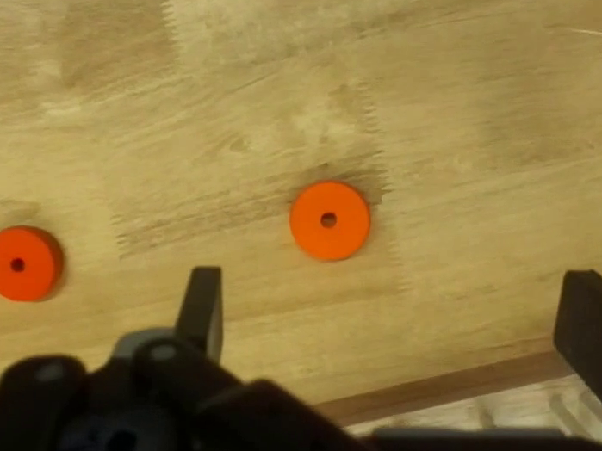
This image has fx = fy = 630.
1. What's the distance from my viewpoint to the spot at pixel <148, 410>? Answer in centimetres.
10.9
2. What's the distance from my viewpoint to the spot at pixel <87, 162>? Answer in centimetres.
30.1
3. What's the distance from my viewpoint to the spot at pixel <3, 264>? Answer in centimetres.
29.8
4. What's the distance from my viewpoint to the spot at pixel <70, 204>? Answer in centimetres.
30.4
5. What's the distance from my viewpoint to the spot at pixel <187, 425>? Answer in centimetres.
9.8
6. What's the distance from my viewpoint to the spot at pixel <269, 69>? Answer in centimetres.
29.4
